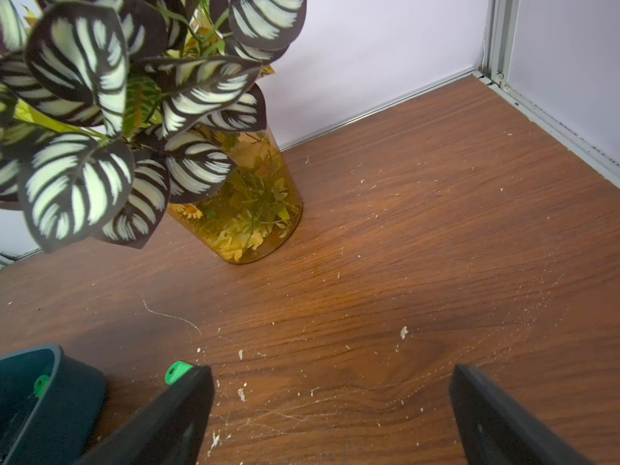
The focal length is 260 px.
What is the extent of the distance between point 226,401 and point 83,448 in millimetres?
166

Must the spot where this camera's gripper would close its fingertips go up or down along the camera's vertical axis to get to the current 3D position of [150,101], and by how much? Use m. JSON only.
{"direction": "up", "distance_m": 0.118}

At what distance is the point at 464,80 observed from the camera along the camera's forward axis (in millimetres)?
431

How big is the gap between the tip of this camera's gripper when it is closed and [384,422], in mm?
138

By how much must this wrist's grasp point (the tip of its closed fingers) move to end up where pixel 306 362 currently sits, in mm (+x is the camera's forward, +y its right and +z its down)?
(150, -8, 63)

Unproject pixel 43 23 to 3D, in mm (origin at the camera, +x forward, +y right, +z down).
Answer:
(114, -110, -80)

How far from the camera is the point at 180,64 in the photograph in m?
0.141

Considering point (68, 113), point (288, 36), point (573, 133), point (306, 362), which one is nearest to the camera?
point (68, 113)

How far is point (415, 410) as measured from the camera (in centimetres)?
18.9

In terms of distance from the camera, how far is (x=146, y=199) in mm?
163

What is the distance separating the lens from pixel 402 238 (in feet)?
0.943

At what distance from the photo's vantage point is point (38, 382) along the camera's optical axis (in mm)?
335

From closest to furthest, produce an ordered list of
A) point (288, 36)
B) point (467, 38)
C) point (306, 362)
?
point (288, 36) → point (306, 362) → point (467, 38)

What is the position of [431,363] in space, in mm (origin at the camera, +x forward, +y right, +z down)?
(203, 97, 98)

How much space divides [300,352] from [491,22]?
1.753ft

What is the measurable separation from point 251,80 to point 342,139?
347 millimetres

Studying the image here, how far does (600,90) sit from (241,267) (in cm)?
48.0

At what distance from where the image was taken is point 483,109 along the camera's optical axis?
0.370 m

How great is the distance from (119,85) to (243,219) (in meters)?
0.192

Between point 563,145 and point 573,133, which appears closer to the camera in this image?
point 563,145

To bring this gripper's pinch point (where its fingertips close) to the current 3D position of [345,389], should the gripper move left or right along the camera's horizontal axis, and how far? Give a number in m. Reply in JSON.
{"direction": "right", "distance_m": 0.025}

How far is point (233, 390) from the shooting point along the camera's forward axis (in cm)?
25.8

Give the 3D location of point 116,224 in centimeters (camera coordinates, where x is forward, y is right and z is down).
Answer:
(15.9, -11.4, -0.4)

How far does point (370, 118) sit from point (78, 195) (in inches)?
17.52

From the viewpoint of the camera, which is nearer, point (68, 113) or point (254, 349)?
point (68, 113)

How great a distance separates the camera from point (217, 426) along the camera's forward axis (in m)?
0.243

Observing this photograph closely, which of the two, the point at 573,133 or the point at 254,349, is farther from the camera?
the point at 573,133
